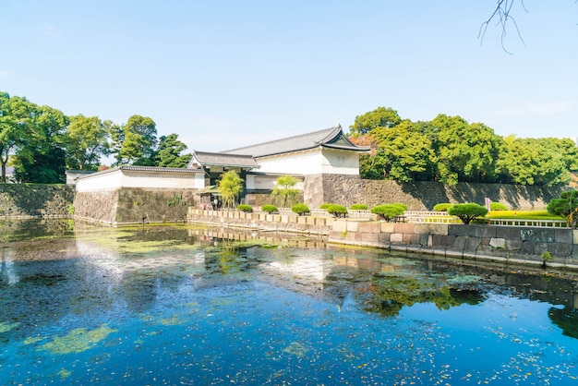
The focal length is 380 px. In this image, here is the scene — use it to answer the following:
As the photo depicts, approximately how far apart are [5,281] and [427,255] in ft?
45.1

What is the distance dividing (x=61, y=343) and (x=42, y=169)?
45.3 meters

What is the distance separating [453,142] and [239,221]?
25439 millimetres

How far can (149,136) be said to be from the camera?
4975 centimetres

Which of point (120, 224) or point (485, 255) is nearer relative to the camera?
point (485, 255)

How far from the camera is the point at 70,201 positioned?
140 feet

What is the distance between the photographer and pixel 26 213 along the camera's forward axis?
129 ft

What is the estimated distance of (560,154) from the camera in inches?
2037

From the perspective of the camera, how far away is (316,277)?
10727mm

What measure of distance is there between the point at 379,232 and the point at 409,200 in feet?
80.2

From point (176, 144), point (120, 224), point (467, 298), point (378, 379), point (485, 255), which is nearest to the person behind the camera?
point (378, 379)

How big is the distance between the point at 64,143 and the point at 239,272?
137ft

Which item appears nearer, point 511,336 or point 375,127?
point 511,336

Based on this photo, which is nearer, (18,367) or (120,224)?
(18,367)

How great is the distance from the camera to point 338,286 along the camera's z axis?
31.7ft

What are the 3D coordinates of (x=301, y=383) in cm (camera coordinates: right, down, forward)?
(16, 238, 475)

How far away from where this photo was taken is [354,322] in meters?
6.99

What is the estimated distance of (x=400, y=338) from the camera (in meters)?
6.24

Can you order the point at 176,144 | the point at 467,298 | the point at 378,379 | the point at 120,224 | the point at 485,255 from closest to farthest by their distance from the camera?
the point at 378,379 → the point at 467,298 → the point at 485,255 → the point at 120,224 → the point at 176,144

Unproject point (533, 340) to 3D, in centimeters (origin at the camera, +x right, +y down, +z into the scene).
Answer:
(395, 238, 614)

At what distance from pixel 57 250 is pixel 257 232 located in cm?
1107

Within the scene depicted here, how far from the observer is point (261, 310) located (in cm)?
767

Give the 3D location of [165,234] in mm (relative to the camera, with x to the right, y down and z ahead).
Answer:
(-7265, 2422, 22406)
